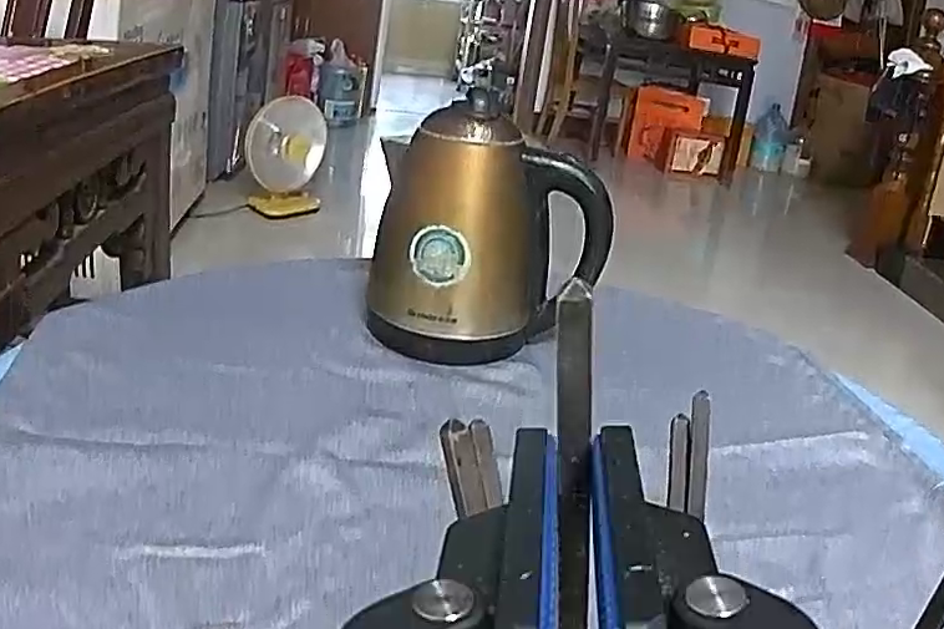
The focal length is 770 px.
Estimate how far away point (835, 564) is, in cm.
46.9
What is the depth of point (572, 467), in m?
0.120
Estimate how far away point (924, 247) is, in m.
3.079
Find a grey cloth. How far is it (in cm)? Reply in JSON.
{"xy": [191, 457], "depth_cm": 45.9}
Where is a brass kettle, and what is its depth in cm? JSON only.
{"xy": [461, 244], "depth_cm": 63.2}
